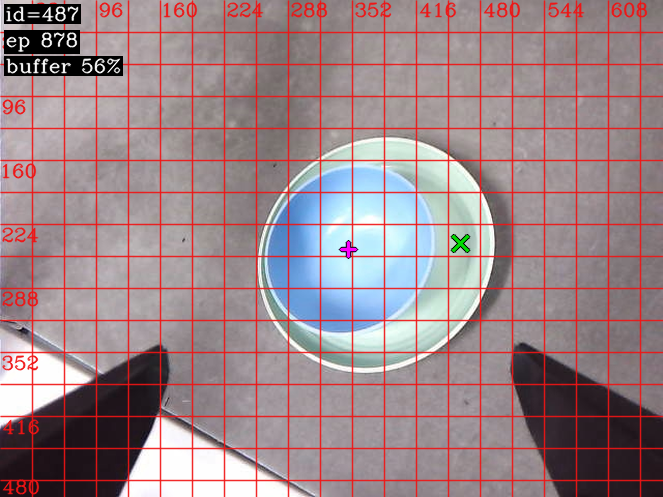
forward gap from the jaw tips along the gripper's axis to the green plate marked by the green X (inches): 9.9
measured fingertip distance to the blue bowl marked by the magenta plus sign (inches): 11.5
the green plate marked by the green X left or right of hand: right
